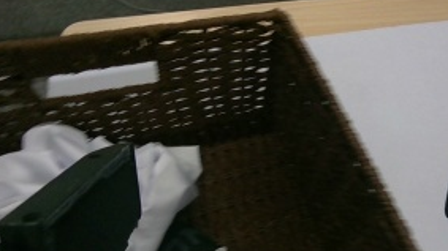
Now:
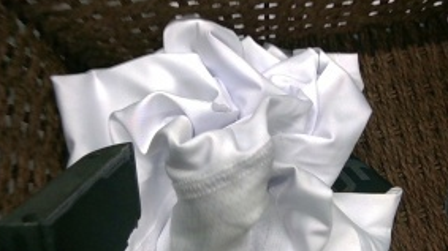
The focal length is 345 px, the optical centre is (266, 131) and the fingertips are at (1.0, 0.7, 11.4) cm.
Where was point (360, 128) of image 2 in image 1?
[176, 199]
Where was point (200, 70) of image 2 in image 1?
[49, 163]
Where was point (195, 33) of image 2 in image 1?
[47, 136]
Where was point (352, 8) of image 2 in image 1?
[190, 112]
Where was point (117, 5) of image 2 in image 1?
out of view
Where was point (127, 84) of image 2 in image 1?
out of view
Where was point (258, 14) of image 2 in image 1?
[113, 120]
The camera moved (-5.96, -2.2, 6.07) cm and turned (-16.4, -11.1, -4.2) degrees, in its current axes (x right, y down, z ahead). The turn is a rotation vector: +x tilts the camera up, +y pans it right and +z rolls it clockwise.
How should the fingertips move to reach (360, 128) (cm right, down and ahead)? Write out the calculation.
In image 1: (176, 199)
Lens distortion: small
Without the rotation = (176, 199) rotated by (16.4, 11.1, 4.2) degrees = (245, 94)
Disparity in x = 245 - 360 = -115 px
Pixels from centre = 245 - 266 = -21 px
Depth = (focal length · move right - pixels from centre · move ahead) / disparity = (345 · (-5.96) - (-21) · 6.07) / (-115) = (-2056.2 - (-127.47)) / (-115) = -1928.73 / (-115) = 16.8 cm
Right of the camera = (x - centre x) · depth / focal length = (360 - 266) · 16.8 / 345 = 4.6 cm
Down from the camera = (y - centre y) · depth / focal length = (128 - 131) · 16.8 / 345 = -0.1 cm
From the fingertips = (right, down, depth) - fingertips = (4.6, -0.1, 16.8) - (1.0, 0.7, 11.4) = (3.6, -0.8, 5.4) cm
Between the fingers? no
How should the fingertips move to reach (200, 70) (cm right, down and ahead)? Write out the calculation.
In image 1: (49, 163)
Lens distortion: small
Without the rotation = (49, 163) rotated by (16.4, 11.1, 4.2) degrees = (132, 52)
Disparity in x = 132 - 200 = -68 px
Pixels from centre = 132 - 266 = -134 px
Depth = (focal length · move right - pixels from centre · move ahead) / disparity = (345 · (-5.96) - (-134) · 6.07) / (-68) = (-2056.2 - (-813.38)) / (-68) = -1242.82 / (-68) = 18.3 cm
Right of the camera = (x - centre x) · depth / focal length = (200 - 266) · 18.3 / 345 = -3.5 cm
Down from the camera = (y - centre y) · depth / focal length = (70 - 131) · 18.3 / 345 = -3.2 cm
From the fingertips = (right, down, depth) - fingertips = (-3.5, -3.2, 18.3) - (1.0, 0.7, 11.4) = (-4.5, -3.9, 6.9) cm
Between the fingers? no
